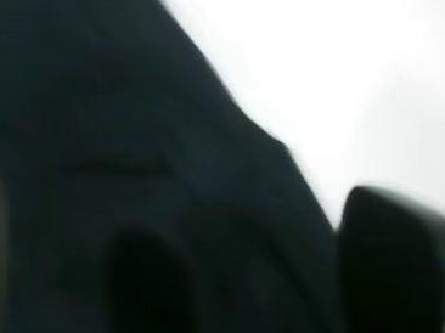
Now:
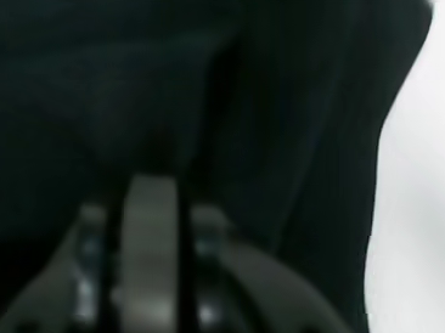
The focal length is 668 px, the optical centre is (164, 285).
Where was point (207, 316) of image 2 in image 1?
moved
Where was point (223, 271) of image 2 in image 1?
on the gripper
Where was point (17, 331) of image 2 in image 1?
on the gripper
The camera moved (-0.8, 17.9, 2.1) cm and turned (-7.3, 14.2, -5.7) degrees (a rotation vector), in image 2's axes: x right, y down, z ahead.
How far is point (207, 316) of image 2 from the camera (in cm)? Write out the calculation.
Match in image 1: it moved, so can't triangulate
Estimated depth: about 9.8 cm
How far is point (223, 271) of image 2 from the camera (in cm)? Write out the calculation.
Match in image 1: it moves with the camera, so can't triangulate
Estimated depth: about 9.9 cm
